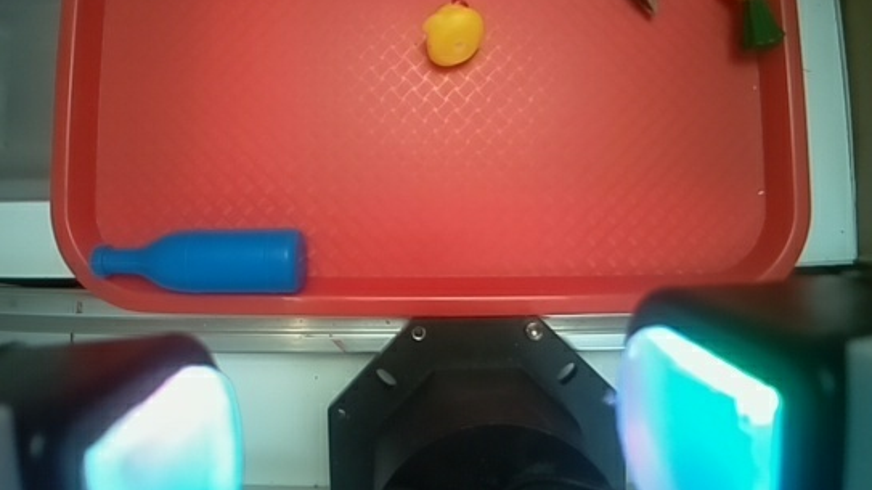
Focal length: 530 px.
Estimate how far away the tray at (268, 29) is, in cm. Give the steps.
True span ≈ 40.7 cm
Edge pixels: (60, 52), (798, 52)
Span in the image = 798 − 60 = 738 px
Depth = focal length × true span / span in the image = 530 × 40.7 / 738 = 29.2 cm
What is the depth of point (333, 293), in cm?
27.4
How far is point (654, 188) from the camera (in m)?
0.293
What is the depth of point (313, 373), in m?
0.283
